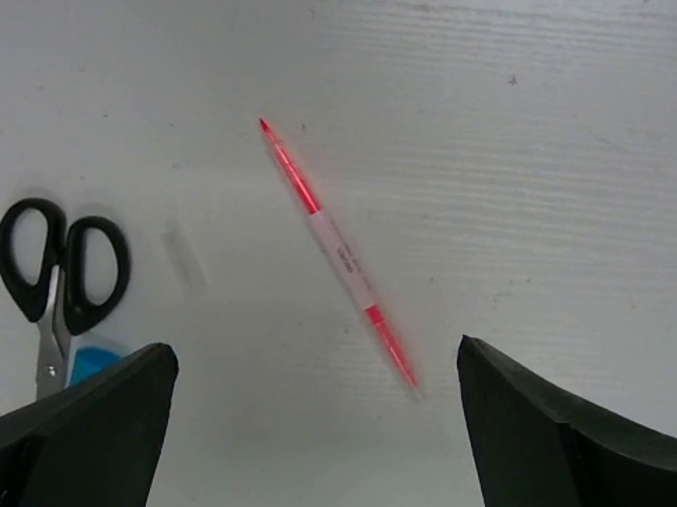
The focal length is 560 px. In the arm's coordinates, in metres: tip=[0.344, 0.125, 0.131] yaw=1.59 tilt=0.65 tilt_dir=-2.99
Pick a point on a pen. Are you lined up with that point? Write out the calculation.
Pen: pixel (339, 255)
Where the gripper would land if lowered vertically: (349, 270)
Gap right in the picture ≈ -0.004 m
Gap up in the picture ≈ 0.007 m
Picture right, in the arm's axes = (cos(yaw), sin(yaw)) = (cos(1.59), sin(1.59)) = (-0.019, 1.000)
Picture up, in the arm's axes = (-sin(yaw), cos(yaw)) = (-1.000, -0.019)
Move = gap right · picture right + gap up · picture up = -0.004 · (-0.019, 1.000) + 0.007 · (-1.000, -0.019) = (-0.007, -0.004) m
Goal = tip + move = (0.344, 0.125) + (-0.007, -0.004) = (0.337, 0.121) m
Distance to move = √((-0.007)² + (-0.004)²) = 0.008 m
Lined up (within 0.02 m)? 0.008 < 0.02, so yes
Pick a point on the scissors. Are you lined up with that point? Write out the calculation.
Scissors: pixel (56, 301)
Where the gripper would land if lowered vertically: (349, 270)
Gap right in the picture ≈ -0.141 m
Gap up in the picture ≈ -0.015 m
Picture right, in the arm's axes = (cos(yaw), sin(yaw)) = (cos(1.59), sin(1.59)) = (-0.019, 1.000)
Picture up, in the arm's axes = (-sin(yaw), cos(yaw)) = (-1.000, -0.019)
Move = gap right · picture right + gap up · picture up = -0.141 · (-0.019, 1.000) + (-0.015) · (-1.000, -0.019) = (0.018, -0.141) m
Goal = tip + move = (0.344, 0.125) + (0.018, -0.141) = (0.362, -0.016) m
Distance to move = √(0.018² + (-0.141)²) = 0.142 m
Lined up (within 0.02 m)? 0.142 ≥ 0.02, so no
